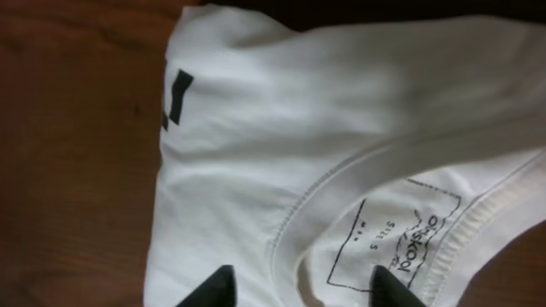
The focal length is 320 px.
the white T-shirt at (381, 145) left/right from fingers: 0.032 m right.
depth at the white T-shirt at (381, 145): 0.133 m.
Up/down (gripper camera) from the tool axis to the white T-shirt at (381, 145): Up.
